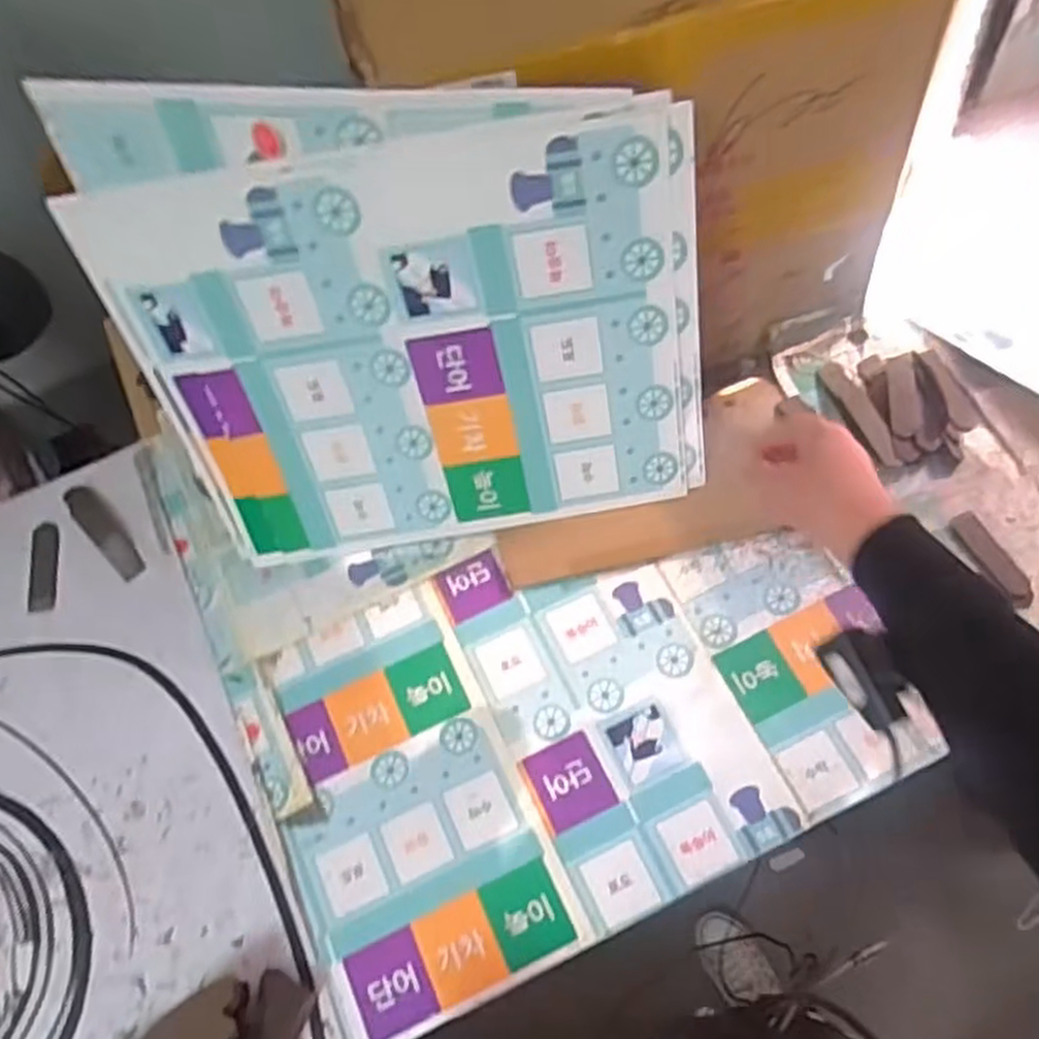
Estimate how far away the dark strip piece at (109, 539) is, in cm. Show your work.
Edges: (71, 487), (141, 574)
True size ~ 13.5 cm
Apparent size = sqrt((141 - 71)**2 + (574 - 487)**2) = 112 px
Focal length ~ 810 px
Depth = focal length * true size / apparent size = 810 * 13.5 / 112 = 97.6 cm
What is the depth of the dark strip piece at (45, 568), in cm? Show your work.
Edges: (47, 522), (41, 613)
True size ~ 10.9 cm
Apparent size = sqrt((47 - 41)**2 + (613 - 522)**2) = 91 px
Depth = focal length * true size / apparent size = 810 * 10.9 / 91 = 97.0 cm
